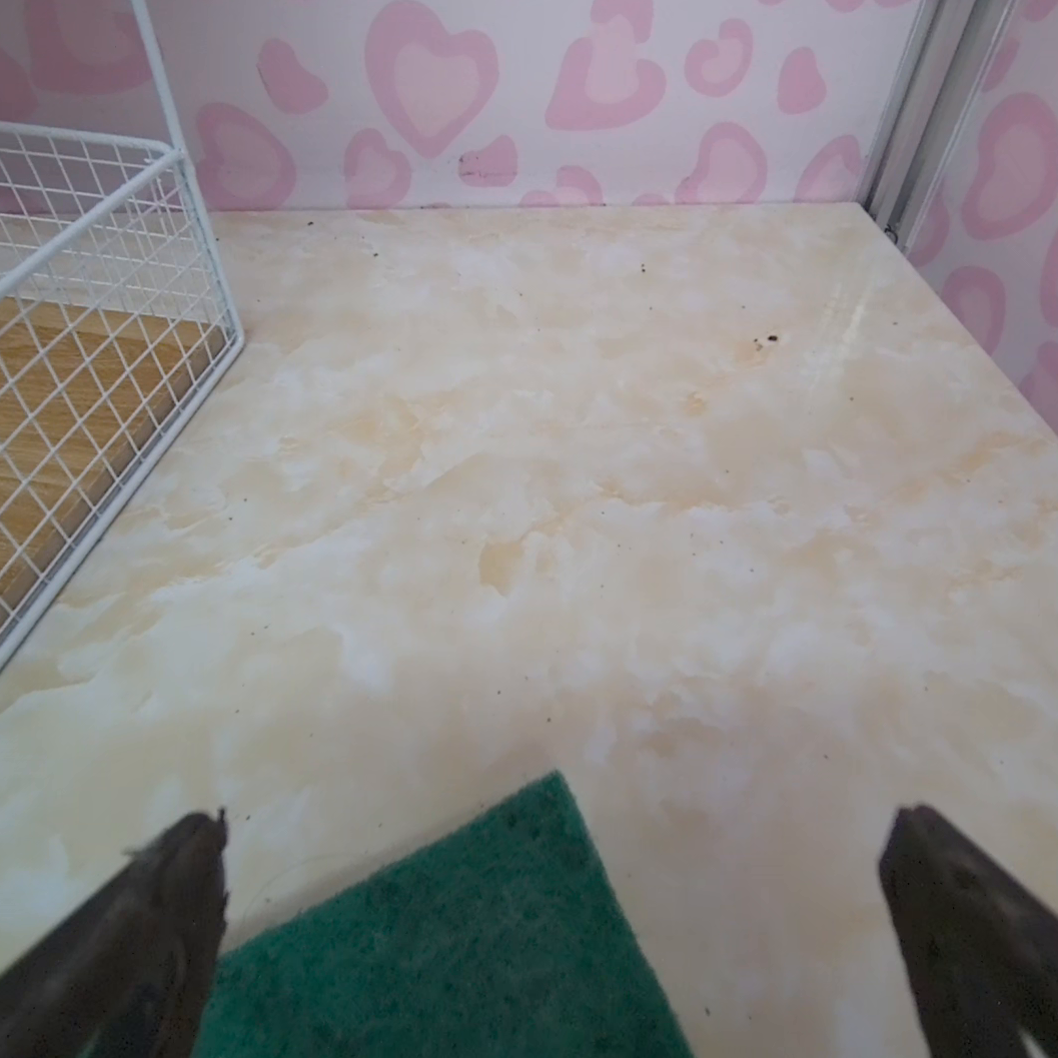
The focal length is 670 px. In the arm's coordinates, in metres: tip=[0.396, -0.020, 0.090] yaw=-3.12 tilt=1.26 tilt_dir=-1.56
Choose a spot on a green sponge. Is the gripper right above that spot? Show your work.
Green sponge: at (452, 943)
Going straight down, the gripper lands at: (540, 958)
Error right in the image ≈ -0.018 m
Error up in the image ≈ 0.003 m
Image right, in the arm's axes = (cos(yaw), sin(yaw)) = (cos(-3.12), sin(-3.12)) = (-1.000, -0.022)
Image up, in the arm's axes = (-sin(yaw), cos(yaw)) = (0.022, -1.000)
Move = error right × image right + error up × image up = -0.018 × (-1.000, -0.022) + 0.003 × (0.022, -1.000) = (0.018, -0.003) m
New position = tip + move = (0.396, -0.020) + (0.018, -0.003) = (0.414, -0.023) m
Distance to move = √(0.018² + (-0.003)²) = 0.018 m
Lined up (within 0.02 m)? 0.018 < 0.02, so yes
